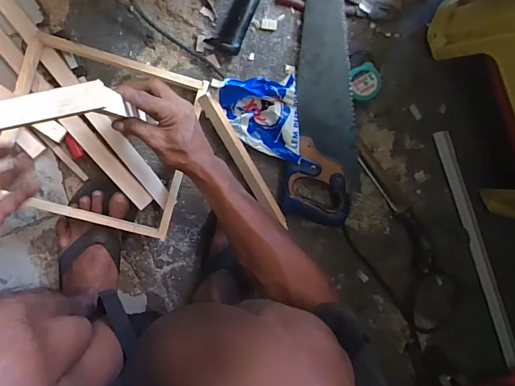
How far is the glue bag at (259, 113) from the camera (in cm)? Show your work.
Edge pixels: (290, 74), (290, 161)
Real size ≈ 14.0 cm
Size in pixels = 161 − 74 = 87 px
Focal length ≈ 360 px
Distance from the camera = focal length × real size ÷ size in pixels = 360 × 14.0 ÷ 87 = 57.9 cm
